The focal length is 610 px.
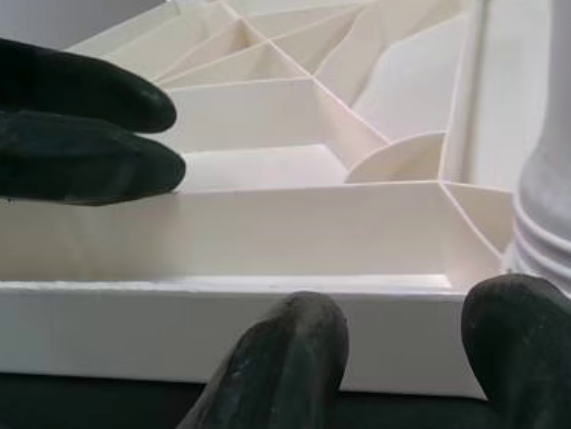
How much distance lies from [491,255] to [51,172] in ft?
0.375

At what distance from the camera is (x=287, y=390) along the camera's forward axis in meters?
0.067

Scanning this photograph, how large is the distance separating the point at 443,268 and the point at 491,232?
19 mm

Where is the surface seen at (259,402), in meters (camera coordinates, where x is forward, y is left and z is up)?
(0.065, 0.003, -0.020)

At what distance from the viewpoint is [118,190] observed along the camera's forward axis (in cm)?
17.8

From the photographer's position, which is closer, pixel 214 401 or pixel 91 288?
pixel 214 401

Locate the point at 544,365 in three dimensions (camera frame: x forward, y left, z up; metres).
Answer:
(0.068, -0.031, -0.018)

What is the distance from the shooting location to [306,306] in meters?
0.087

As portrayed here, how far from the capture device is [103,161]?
170mm

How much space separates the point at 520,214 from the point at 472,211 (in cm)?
4.1

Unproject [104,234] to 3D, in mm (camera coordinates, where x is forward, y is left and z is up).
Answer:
(195, 55, -6)

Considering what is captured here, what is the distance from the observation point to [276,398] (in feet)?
0.216

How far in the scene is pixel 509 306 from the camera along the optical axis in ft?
0.273

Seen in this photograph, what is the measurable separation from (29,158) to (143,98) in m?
0.071

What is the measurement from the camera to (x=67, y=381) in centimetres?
17.6

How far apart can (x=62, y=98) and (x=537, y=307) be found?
7.14 inches

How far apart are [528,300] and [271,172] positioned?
18.8 cm

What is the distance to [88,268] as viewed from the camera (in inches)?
7.96

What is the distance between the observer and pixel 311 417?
6.6 cm

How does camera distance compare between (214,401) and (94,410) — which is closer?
(214,401)
